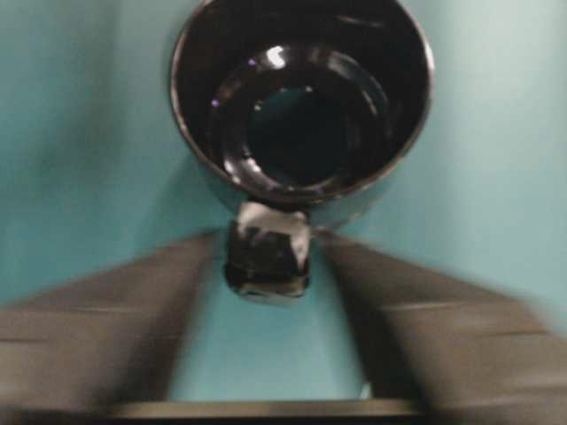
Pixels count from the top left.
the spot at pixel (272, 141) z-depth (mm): 200
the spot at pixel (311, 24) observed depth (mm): 182
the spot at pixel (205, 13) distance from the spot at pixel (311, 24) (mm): 40
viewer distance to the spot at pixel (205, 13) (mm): 158
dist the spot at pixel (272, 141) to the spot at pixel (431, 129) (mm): 62
